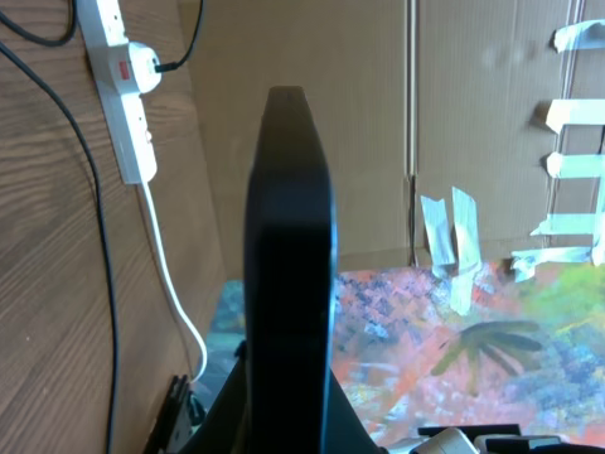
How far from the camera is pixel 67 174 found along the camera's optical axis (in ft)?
1.189

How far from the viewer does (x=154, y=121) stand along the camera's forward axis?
58.8 cm

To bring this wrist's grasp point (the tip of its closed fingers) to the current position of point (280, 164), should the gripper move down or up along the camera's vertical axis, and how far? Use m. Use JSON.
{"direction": "up", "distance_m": 0.043}

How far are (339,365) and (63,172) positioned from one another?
3.005 ft

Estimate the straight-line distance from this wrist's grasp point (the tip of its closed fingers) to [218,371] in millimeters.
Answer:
1089

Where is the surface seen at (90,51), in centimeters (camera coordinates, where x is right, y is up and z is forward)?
(-22.0, 18.2, 41.3)

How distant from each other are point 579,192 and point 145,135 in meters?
0.940

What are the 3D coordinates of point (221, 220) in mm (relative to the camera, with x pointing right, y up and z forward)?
(-184, 16, 921)

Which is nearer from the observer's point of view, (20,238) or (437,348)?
(20,238)

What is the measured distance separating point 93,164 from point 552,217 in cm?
97.3

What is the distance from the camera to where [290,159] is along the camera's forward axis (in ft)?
0.199

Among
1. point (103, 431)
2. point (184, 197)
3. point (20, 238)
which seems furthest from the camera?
point (184, 197)

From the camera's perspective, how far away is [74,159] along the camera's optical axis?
0.378 m

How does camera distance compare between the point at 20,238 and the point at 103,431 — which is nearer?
the point at 20,238

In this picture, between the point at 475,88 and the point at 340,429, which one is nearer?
the point at 340,429

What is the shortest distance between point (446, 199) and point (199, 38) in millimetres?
625

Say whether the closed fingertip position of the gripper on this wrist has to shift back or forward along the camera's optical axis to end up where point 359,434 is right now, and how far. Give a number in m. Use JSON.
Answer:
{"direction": "back", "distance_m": 0.035}

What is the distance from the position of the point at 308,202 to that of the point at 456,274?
104.2cm

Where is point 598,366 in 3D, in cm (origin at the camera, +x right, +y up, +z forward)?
(80.9, -38.2, 113.8)

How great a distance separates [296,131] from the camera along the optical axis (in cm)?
7.2

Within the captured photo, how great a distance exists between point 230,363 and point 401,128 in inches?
29.01

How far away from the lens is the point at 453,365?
1.125 metres

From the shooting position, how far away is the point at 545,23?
81.1 centimetres

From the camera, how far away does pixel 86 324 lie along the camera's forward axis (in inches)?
14.61

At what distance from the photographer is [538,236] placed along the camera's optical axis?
0.983 metres

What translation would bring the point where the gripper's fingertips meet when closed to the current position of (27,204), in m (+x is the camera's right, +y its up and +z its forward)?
(-0.208, 0.051, 0.211)

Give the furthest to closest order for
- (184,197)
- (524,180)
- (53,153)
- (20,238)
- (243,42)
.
(524,180) → (243,42) → (184,197) → (53,153) → (20,238)
